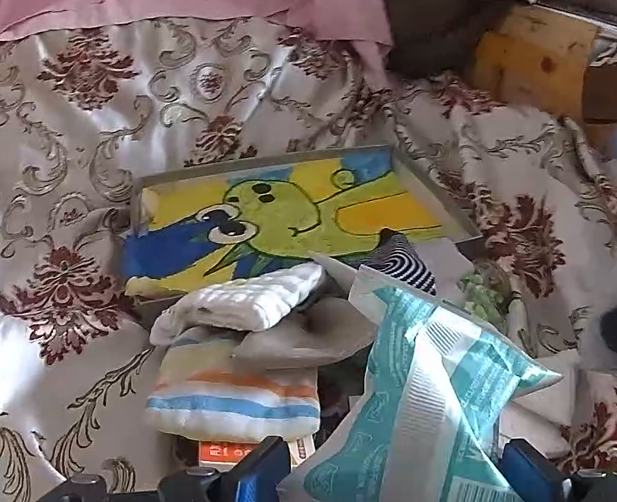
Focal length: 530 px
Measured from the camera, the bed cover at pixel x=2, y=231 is 0.563 metres away.
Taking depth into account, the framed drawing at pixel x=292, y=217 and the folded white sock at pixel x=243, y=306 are 0.277 metres apart.
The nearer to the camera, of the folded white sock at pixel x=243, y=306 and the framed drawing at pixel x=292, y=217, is the folded white sock.
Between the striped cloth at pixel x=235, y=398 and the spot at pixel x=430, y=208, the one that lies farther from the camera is the spot at pixel x=430, y=208.
